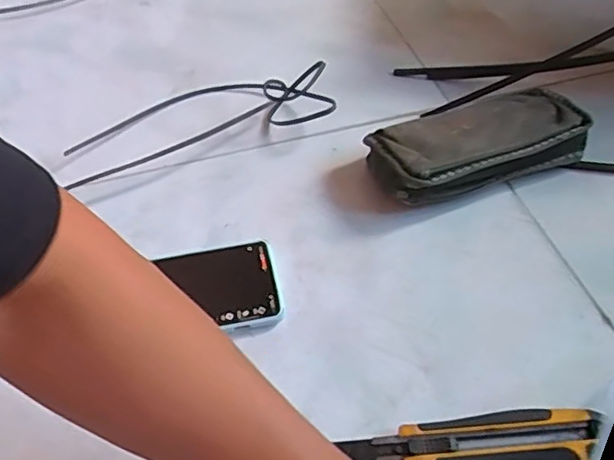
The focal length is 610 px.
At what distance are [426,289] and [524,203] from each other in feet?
0.43

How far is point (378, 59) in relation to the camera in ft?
2.16

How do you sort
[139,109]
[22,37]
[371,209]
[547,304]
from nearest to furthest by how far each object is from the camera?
[547,304], [371,209], [139,109], [22,37]

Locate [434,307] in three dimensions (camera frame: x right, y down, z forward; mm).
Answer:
(99, 60, 474)

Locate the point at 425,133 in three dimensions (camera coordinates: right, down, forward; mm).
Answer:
(102, -83, 525)

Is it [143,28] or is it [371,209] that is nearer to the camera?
[371,209]

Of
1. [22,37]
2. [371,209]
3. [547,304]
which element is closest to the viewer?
[547,304]

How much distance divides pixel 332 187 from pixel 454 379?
0.21m

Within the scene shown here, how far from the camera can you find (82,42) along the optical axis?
2.241ft

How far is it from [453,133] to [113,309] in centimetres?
35.0

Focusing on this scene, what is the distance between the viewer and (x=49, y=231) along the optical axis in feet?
0.84

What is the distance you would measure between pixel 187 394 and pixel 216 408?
0.02 metres

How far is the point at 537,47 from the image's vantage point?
607mm

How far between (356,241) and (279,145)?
0.13 meters

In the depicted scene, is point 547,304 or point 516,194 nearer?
point 547,304

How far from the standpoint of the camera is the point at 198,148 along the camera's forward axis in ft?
1.86

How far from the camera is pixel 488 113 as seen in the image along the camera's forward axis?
55.6cm

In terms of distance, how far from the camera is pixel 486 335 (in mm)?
455

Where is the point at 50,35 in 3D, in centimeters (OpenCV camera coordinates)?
(-29.0, -22.0, 69.1)

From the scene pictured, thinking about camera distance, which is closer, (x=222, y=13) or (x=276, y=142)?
(x=276, y=142)

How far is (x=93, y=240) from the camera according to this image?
27.1 centimetres

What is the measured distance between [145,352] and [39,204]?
0.08 meters

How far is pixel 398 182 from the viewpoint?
505 mm
